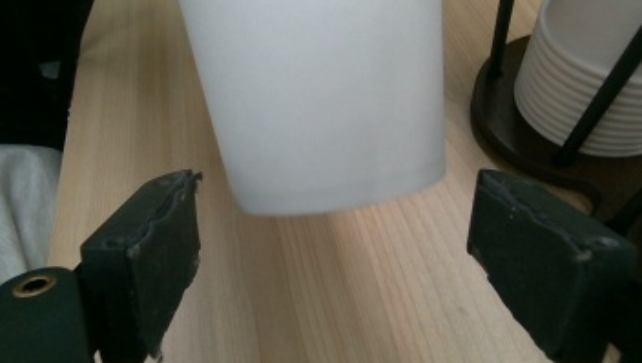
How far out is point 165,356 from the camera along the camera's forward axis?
0.184 meters

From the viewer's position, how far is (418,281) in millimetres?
186

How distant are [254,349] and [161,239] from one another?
0.409 ft

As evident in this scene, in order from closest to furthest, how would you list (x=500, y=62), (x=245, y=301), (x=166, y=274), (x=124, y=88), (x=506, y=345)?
(x=166, y=274), (x=506, y=345), (x=245, y=301), (x=500, y=62), (x=124, y=88)

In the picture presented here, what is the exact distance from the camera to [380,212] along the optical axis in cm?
20.7

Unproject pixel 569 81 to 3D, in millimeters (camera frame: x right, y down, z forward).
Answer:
(105, -43, 171)

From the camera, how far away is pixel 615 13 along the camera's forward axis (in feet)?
0.476

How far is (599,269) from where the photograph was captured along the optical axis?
0.216 feet

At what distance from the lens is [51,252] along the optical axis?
224 millimetres

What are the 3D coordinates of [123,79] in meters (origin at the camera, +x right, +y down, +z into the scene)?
(-0.154, -0.079, 0.298)

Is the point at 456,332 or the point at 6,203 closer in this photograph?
the point at 456,332

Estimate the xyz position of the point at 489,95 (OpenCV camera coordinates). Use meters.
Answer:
(0.093, -0.048, 0.222)

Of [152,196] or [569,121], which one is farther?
[569,121]

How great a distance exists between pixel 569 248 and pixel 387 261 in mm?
128

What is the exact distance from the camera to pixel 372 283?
189 millimetres

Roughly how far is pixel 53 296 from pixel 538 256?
84mm

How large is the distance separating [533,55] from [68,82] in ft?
1.093

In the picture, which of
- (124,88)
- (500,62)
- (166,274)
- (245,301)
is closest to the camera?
(166,274)

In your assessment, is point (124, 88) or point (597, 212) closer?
point (597, 212)

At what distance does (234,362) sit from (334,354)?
0.046 metres

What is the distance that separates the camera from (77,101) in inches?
11.52

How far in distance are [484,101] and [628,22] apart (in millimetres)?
81

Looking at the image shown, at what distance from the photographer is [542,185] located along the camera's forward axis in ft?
0.663
